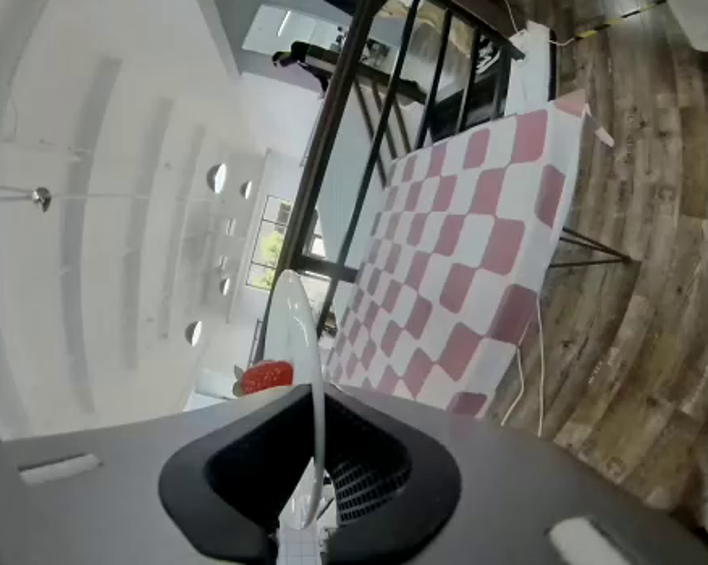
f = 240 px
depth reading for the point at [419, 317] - 516 millimetres
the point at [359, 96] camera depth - 2044 millimetres
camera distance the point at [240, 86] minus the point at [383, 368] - 1878 millimetres
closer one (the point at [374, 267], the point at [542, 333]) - the point at [542, 333]
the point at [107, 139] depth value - 1849 millimetres
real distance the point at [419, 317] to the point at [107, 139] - 3940 millimetres
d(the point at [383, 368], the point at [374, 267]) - 324 millimetres
